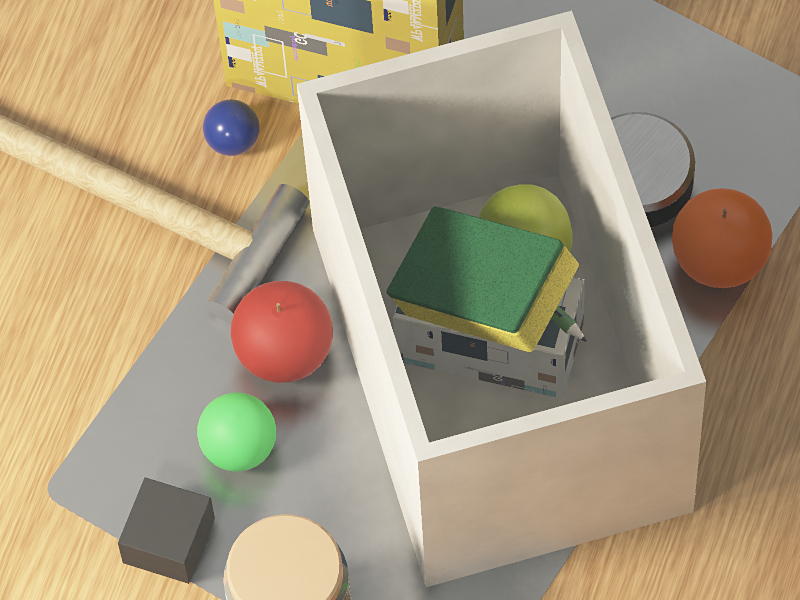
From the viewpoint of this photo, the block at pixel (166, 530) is 2.66 meters away.
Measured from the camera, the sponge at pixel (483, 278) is 2.58 meters away.
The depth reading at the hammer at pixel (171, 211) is 2.79 meters.
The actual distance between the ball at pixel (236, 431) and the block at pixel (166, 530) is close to 0.09 meters.
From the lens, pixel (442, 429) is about 2.73 meters away.
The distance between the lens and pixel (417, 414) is 2.50 meters.
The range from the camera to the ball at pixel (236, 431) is 2.68 meters.
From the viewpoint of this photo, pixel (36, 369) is 2.77 meters away.
